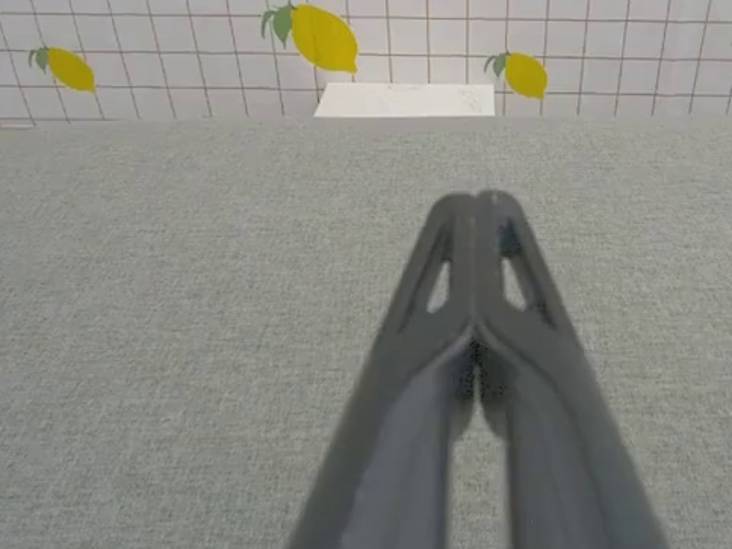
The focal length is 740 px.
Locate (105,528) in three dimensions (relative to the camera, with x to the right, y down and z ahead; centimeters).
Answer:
(-7.7, 7.4, 24.1)

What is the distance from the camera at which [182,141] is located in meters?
0.431

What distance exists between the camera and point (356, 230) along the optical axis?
0.341 metres

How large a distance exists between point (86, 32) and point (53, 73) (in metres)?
0.083

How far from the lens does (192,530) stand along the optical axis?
236 millimetres

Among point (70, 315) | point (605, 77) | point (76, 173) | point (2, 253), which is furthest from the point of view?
point (605, 77)

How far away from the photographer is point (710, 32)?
0.835 metres

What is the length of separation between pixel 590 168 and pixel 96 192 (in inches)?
10.04

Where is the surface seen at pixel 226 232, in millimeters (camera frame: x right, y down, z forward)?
(-65, -21, 350)

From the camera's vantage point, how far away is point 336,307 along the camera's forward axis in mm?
303

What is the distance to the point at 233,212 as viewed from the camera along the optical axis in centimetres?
36.4

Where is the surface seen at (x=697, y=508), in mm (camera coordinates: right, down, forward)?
(97, 69, 220)

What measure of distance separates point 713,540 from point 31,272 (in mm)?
290

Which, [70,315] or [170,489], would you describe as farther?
[70,315]

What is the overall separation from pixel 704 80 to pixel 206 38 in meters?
0.632

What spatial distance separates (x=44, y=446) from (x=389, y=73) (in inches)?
29.20

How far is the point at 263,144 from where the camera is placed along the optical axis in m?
0.418

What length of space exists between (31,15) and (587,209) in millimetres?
847

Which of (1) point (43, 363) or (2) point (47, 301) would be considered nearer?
(1) point (43, 363)

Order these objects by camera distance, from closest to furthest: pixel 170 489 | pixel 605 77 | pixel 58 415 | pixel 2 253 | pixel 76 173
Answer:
pixel 170 489, pixel 58 415, pixel 2 253, pixel 76 173, pixel 605 77

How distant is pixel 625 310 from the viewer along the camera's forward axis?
0.929ft

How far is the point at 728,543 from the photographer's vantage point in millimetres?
212

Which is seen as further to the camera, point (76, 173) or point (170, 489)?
point (76, 173)
